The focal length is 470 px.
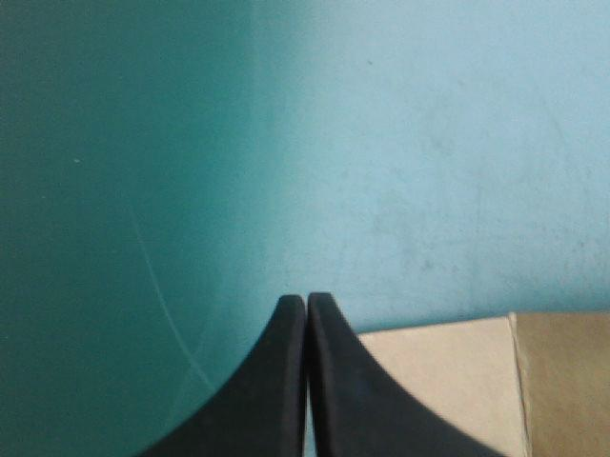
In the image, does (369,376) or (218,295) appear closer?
(369,376)

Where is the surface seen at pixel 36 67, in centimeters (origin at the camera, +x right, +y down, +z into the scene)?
(-16.2, -8.5, 29.3)

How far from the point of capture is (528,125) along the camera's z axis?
0.331 meters

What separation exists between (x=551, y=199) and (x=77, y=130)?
309 millimetres

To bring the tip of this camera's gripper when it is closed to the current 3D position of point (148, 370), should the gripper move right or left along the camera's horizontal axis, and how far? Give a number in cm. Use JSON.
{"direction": "left", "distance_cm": 8.7}

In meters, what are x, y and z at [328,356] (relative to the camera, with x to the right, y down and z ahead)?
(0.005, 0.028, 0.086)

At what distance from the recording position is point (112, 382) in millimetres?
261

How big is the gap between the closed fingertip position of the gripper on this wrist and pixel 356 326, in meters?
0.174

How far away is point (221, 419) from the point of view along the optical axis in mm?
67

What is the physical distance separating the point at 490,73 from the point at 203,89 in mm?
200

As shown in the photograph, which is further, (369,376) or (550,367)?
(550,367)

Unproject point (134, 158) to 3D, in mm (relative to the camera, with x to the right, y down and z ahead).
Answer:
(-101, -28, 289)

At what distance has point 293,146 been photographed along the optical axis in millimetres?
304

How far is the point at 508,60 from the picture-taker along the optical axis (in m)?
0.340

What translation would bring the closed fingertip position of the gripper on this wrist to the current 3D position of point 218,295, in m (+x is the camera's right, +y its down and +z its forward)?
(-0.050, 0.022, 0.159)

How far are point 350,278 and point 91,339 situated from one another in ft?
0.499

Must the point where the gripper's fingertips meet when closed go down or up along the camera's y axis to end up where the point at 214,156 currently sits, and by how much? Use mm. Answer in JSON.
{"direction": "up", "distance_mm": 62}

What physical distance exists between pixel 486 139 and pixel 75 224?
26.8cm

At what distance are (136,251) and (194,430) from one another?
229 millimetres

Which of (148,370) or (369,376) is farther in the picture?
(148,370)

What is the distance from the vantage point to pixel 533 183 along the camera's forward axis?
32.3cm

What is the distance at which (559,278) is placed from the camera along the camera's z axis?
1.019 ft

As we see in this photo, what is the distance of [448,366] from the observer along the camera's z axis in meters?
0.287

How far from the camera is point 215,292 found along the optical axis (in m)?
0.279

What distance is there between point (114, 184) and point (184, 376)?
120 mm
